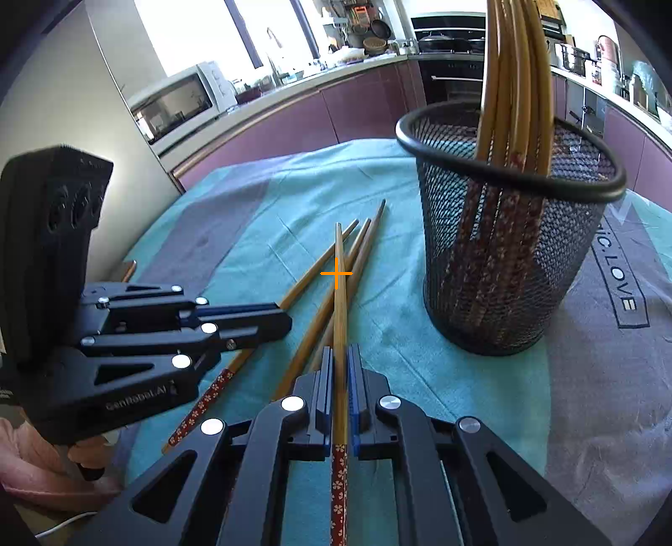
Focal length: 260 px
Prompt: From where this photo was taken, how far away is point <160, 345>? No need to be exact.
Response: I'd estimate 9 cm.

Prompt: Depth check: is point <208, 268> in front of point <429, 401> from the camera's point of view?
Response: nope

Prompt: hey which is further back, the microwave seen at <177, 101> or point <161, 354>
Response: Probably the microwave seen at <177, 101>.

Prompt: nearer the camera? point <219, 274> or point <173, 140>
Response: Point <219, 274>, I think.

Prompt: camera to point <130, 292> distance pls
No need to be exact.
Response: 12 cm.

